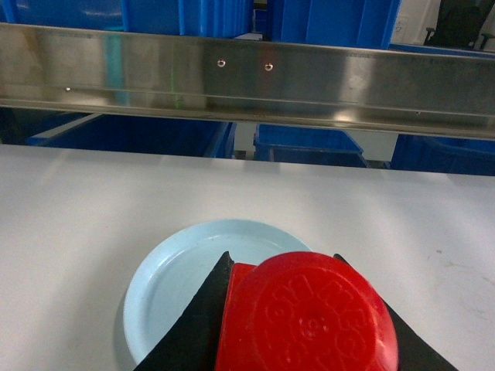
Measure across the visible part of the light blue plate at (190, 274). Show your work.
Real size ≈ 16.9 cm
Opposite edges: (122, 321), (266, 224)
Size in pixels = sqrt((266 - 122)^2 + (321 - 224)^2) = 174 px
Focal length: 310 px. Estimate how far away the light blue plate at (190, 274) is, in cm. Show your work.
Distance = focal length * real size / size in pixels = 310 * 16.9 / 174 = 30.1 cm
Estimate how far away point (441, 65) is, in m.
0.368
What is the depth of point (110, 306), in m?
0.278
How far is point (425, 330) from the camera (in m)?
0.284
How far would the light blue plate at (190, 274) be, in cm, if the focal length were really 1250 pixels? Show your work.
Distance = focal length * real size / size in pixels = 1250 * 16.9 / 174 = 121.4 cm
